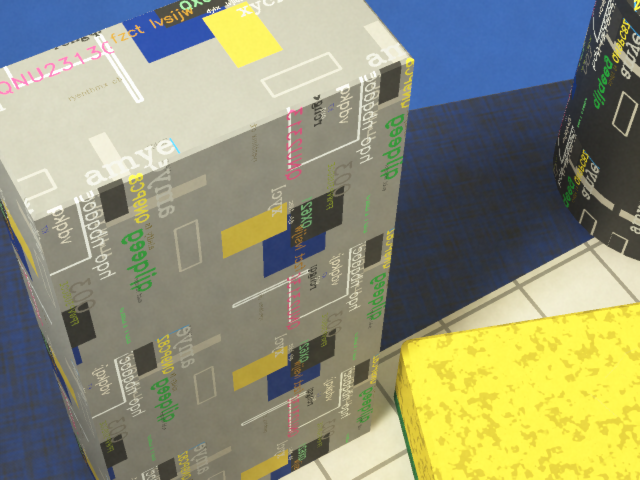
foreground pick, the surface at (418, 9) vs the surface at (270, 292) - The surface at (270, 292).
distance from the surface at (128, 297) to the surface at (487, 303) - 195 millimetres.
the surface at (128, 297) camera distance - 271 millimetres.
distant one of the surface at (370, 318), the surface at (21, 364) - The surface at (21, 364).
